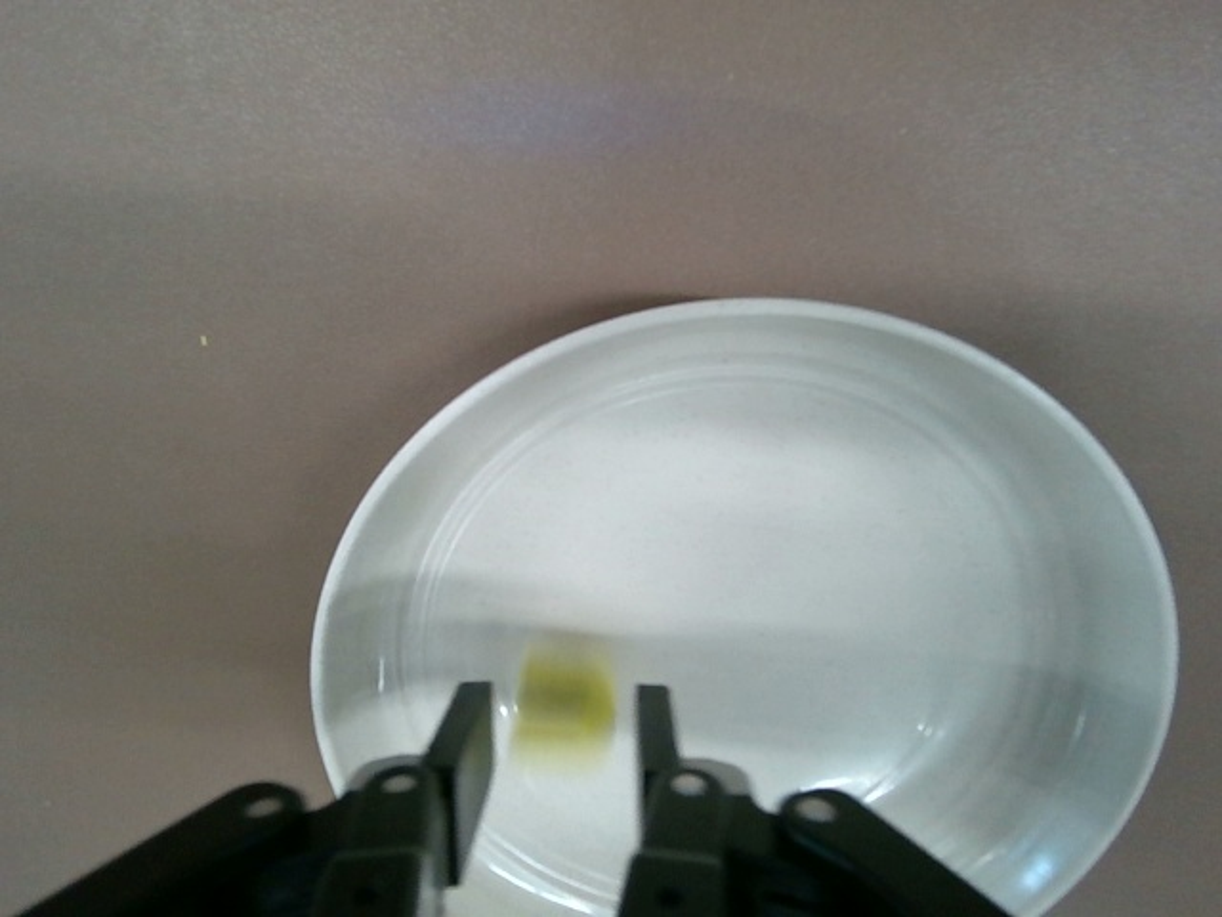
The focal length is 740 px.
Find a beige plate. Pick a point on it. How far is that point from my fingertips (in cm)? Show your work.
Where the fingertips would meet: pixel (567, 730), depth ≈ 16.4 cm
Beige plate: pixel (823, 516), depth ≈ 17.6 cm
Forward = object depth - fingertip depth = 17.6 - 16.4 = 1.2 cm
Right of the fingertips ≈ 6.0 cm
Down from the fingertips ≈ -4.7 cm
Total distance = √(forward² + right² + down²) = √(1.2² + 6.0² + (-4.7)²) = 7.7 cm
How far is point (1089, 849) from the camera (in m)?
0.181
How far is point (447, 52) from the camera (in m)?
0.151
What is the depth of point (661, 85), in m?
0.152
